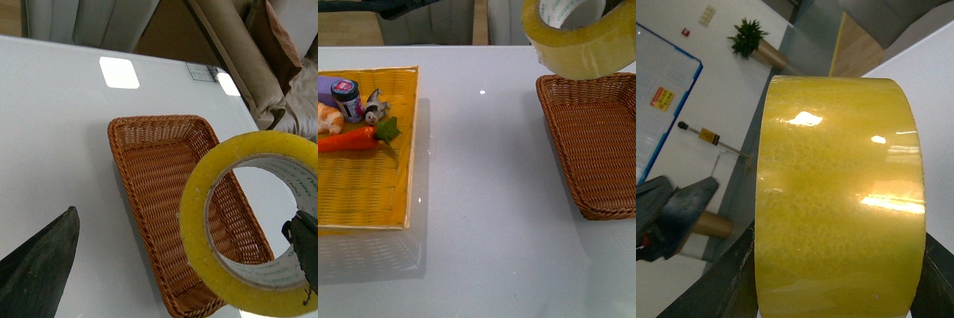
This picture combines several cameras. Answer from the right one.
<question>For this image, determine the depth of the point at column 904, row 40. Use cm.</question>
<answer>110.1 cm</answer>
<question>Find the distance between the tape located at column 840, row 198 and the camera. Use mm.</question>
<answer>71 mm</answer>
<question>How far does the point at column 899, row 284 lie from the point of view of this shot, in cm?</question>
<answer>7.2 cm</answer>
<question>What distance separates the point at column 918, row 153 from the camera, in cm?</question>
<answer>7.5 cm</answer>
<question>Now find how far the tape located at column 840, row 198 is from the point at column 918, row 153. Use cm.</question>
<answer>2.7 cm</answer>
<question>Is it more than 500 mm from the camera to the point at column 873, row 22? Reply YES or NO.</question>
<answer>YES</answer>
